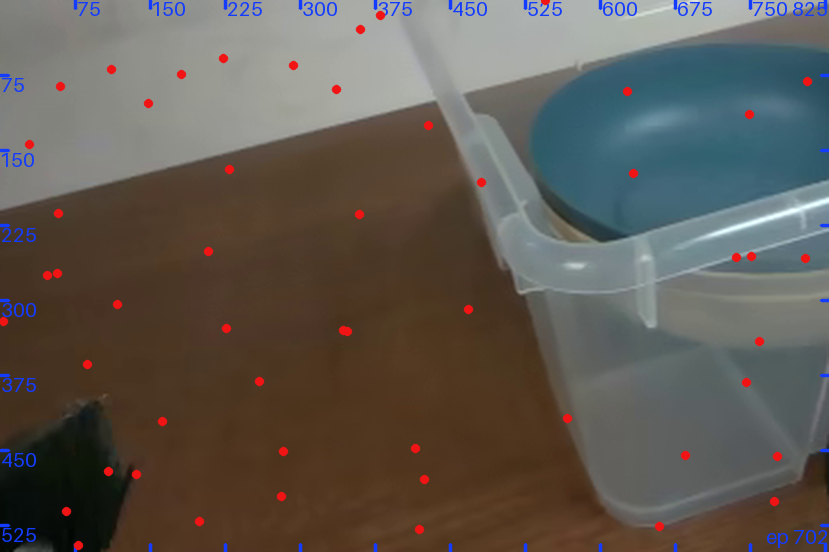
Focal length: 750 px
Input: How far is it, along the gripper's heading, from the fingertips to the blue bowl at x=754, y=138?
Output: 30.9 cm along the approach axis.
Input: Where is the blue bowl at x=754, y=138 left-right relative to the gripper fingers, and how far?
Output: 15.3 cm right to line up with the blue bowl at x=754, y=138.
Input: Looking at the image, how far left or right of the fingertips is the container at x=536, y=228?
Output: My estimate is 1.6 cm right.
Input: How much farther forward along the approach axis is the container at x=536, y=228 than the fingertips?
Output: Close to 10.5 cm.
